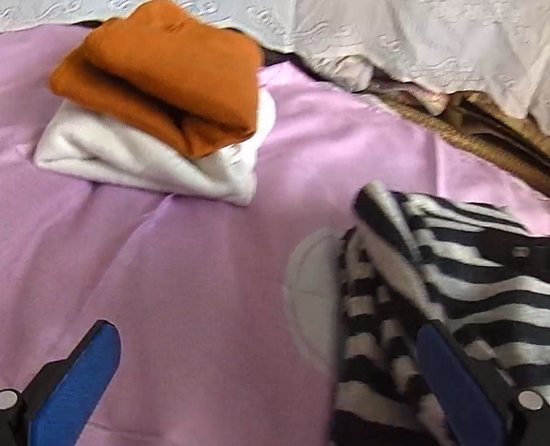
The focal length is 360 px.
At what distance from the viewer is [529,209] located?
0.429 m

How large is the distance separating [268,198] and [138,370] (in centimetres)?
18.1

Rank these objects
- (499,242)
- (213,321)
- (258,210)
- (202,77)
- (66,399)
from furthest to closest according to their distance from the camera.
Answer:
(258,210) → (202,77) → (213,321) → (499,242) → (66,399)

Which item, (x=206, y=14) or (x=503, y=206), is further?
(x=206, y=14)

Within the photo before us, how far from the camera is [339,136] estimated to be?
0.411 meters

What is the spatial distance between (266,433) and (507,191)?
47.1cm

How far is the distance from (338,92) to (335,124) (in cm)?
10.3

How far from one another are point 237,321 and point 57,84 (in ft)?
0.654

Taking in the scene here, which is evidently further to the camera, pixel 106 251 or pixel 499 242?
pixel 106 251

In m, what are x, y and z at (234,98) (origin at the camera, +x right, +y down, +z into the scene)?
(-0.028, -0.086, 0.240)

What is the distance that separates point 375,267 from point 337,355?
0.055 metres

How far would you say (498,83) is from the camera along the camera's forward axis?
20.22 inches

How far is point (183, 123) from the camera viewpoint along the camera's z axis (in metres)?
0.245

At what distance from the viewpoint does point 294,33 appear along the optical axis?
1.809ft

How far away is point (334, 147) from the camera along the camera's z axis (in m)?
0.391

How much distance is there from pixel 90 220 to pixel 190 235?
0.222 feet

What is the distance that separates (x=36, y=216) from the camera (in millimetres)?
192

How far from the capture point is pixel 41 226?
19.0 cm

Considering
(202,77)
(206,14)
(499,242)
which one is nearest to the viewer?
(499,242)

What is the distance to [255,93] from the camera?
281mm

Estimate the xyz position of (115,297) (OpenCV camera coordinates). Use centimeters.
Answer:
(-8.4, 3.9, 17.6)

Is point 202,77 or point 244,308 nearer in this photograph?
point 244,308

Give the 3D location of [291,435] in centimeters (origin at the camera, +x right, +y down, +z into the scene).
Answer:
(0.8, 9.9, 14.9)
